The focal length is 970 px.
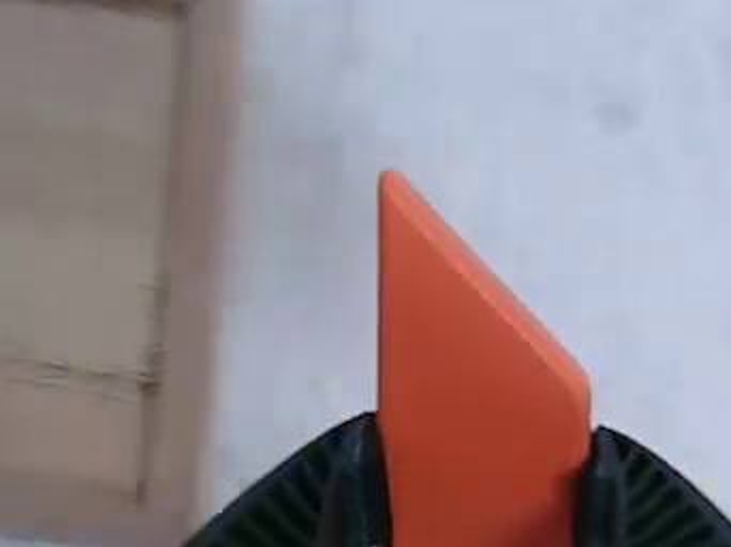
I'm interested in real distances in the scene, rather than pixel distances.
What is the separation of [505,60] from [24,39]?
10.3 cm

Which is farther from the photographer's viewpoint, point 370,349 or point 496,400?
point 370,349

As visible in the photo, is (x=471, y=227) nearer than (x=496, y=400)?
No

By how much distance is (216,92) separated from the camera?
0.21 metres

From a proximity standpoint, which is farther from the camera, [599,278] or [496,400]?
[599,278]

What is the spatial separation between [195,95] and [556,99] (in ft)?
0.25

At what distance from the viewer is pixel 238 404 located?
21.8cm

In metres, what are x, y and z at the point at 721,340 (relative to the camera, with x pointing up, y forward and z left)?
(-0.014, 0.200, -0.076)

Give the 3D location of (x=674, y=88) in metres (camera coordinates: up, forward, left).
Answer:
(0.038, 0.197, -0.064)

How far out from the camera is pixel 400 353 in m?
0.12

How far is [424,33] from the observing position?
204mm

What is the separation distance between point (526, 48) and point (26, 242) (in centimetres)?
11.5

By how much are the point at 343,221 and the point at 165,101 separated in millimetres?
46

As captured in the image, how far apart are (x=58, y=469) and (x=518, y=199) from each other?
0.12 m

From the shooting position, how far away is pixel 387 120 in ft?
0.68

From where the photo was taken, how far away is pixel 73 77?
0.713 feet

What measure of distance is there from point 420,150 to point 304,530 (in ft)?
0.38

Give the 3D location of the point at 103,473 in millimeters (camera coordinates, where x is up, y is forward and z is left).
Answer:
(-44, 222, 58)

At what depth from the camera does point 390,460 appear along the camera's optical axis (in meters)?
0.13

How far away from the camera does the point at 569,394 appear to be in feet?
0.39

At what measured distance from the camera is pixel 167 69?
0.706ft
